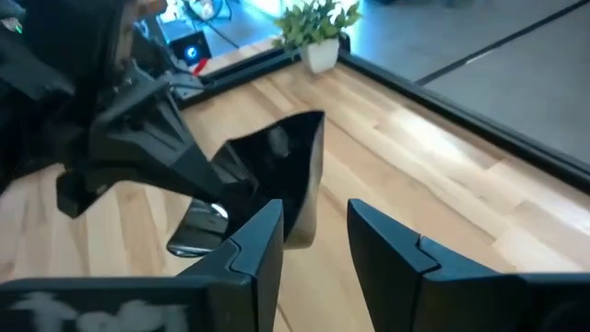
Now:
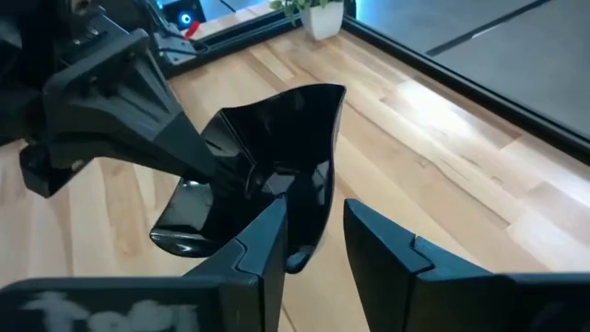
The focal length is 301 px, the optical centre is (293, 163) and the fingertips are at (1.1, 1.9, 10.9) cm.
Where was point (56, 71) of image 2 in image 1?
[99, 112]
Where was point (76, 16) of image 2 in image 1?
[117, 70]
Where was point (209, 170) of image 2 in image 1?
[217, 191]
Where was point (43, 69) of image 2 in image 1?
[87, 110]
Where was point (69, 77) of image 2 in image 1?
[110, 116]
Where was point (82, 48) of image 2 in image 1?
[119, 93]
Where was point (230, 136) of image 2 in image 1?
[235, 164]
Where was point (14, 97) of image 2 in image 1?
[64, 133]
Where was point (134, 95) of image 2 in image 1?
[156, 129]
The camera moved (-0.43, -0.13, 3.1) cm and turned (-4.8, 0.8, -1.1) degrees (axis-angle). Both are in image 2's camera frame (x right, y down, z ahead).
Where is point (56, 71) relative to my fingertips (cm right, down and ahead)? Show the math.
Match in image 1: (99, 112)
Lens distortion: small
Corrected for the turn = (99, 112) rotated by (4.8, -0.8, 1.1) degrees = (91, 81)
Disparity in x = 91 - 56 = 35 px
Pixels from centre = 91 - 293 = -202 px
Depth = (focal length · move right - pixels from centre · move ahead) / disparity = (301 · (-0.43) - (-202) · 3.1) / 35 = (-129.43 - (-626.2)) / 35 = 496.77 / 35 = 14.2 cm
Right of the camera = (x - centre x) · depth / focal length = (56 - 293) · 14.2 / 301 = -11.2 cm
Down from the camera = (y - centre y) · depth / focal length = (71 - 163) · 14.2 / 301 = -4.3 cm
Offset = (right, down, depth) - fingertips = (-11.2, -4.3, 14.2) - (1.1, 1.9, 10.9) = (-12.3, -6.2, 3.3) cm
Between the fingers? no
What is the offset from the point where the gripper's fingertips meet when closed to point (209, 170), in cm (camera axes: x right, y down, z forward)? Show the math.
Match in image 1: (217, 191)
Lens distortion: small
Corrected for the turn = (217, 191) rotated by (4.8, -0.8, 1.1) degrees = (213, 164)
Disparity in y = 164 - 170 = -6 px, too small to triangulate
Depth by eye ≈ 16.4 cm
Right of the camera = (x - centre x) · depth / focal length = (209 - 293) · 16.4 / 301 = -4.6 cm
Down from the camera = (y - centre y) · depth / focal length = (170 - 163) · 16.4 / 301 = 0.4 cm
Offset = (right, down, depth) - fingertips = (-4.6, 0.4, 16.4) - (1.1, 1.9, 10.9) = (-5.7, -1.5, 5.5) cm
Between the fingers? no
